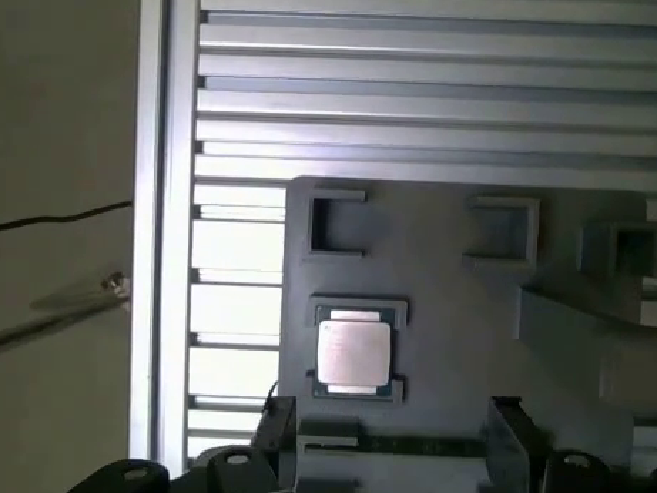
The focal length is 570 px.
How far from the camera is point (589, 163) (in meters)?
0.336

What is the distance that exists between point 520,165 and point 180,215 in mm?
211

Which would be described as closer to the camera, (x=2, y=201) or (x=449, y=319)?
(x=449, y=319)

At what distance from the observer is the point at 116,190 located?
117.8 centimetres

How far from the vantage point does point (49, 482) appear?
121.7cm

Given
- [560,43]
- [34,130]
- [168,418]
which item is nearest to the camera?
[560,43]

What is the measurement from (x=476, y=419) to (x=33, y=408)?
1.152 metres

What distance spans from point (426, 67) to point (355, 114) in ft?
0.170

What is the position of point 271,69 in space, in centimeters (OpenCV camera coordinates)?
(-3.5, -10.8, 34.4)

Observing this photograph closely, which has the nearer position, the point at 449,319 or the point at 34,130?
the point at 449,319

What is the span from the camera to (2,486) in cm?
122.6

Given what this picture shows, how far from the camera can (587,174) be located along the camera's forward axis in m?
0.336

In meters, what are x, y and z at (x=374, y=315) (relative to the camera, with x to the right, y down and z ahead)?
(0.027, 0.040, 0.328)

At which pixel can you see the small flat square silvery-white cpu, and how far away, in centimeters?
(355, 354), 32.7 centimeters

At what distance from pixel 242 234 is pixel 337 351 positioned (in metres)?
0.092

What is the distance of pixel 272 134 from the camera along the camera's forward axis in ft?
1.135

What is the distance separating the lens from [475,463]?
332 millimetres

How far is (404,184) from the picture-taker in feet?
1.107
